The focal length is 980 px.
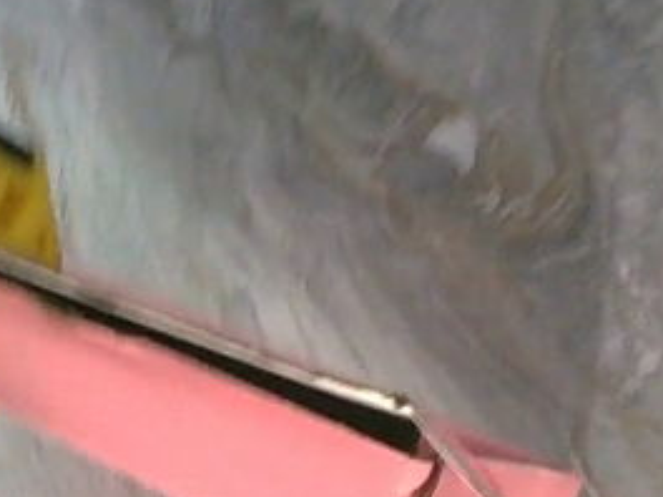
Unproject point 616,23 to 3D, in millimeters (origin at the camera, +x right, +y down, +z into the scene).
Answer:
(99, -78, 332)

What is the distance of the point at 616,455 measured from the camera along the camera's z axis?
0.974ft

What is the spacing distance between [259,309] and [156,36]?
13.3 cm

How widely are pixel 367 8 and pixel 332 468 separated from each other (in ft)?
0.757

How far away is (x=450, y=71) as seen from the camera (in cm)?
35.7

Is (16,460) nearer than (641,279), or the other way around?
(641,279)

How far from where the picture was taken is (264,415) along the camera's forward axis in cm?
20.1

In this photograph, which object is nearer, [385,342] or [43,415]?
[43,415]

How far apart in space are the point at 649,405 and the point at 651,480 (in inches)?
0.90

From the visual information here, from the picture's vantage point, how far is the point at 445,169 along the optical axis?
348 mm

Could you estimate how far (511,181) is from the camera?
0.336 meters

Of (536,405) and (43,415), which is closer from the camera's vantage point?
(43,415)

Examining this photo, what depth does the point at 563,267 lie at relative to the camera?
320 millimetres

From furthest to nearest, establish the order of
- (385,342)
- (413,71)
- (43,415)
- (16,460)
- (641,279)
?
1. (16,460)
2. (413,71)
3. (385,342)
4. (641,279)
5. (43,415)

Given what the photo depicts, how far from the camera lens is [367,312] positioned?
1.140 ft

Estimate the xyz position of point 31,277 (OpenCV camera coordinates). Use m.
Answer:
(-0.068, 0.007, 0.236)

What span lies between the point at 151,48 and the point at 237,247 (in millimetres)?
102

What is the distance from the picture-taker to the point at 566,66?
33.7cm

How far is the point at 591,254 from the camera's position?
1.038 feet

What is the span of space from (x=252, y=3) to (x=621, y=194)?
0.575 feet

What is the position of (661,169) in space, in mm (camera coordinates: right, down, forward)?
(109, -26, 313)

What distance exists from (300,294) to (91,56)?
154 mm

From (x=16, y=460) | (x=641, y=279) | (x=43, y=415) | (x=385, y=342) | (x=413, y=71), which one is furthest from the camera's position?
(x=16, y=460)
